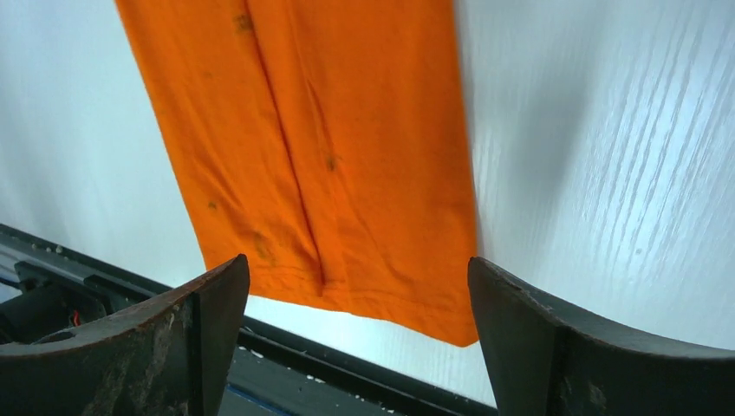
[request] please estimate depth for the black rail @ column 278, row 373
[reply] 34.0 centimetres
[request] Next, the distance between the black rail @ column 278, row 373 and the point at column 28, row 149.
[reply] 36.3 centimetres
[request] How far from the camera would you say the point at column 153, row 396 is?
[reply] 8.0 centimetres
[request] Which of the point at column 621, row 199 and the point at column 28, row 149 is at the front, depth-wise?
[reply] the point at column 621, row 199
